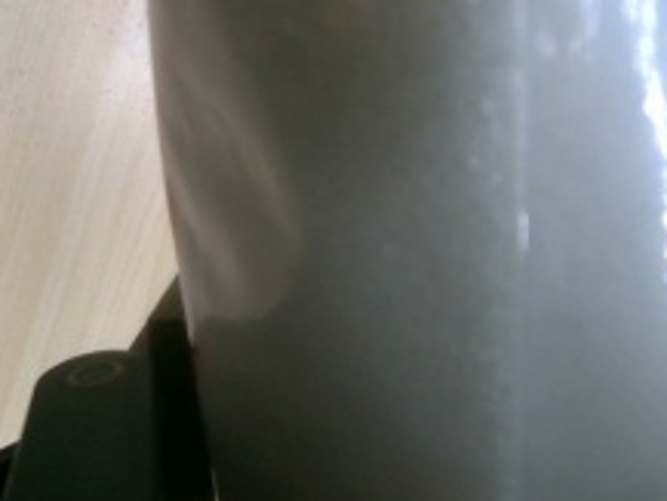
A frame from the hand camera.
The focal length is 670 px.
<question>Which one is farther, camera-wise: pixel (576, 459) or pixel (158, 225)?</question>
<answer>pixel (158, 225)</answer>
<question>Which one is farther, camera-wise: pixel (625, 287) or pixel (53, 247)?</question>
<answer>pixel (53, 247)</answer>
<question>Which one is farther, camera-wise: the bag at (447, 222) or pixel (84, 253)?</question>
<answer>pixel (84, 253)</answer>
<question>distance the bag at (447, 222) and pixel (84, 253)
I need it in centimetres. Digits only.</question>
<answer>23.7</answer>
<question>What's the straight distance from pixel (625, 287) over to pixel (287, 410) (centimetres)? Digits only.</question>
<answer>3.4</answer>
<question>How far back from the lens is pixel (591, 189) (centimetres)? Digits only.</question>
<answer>5.8</answer>
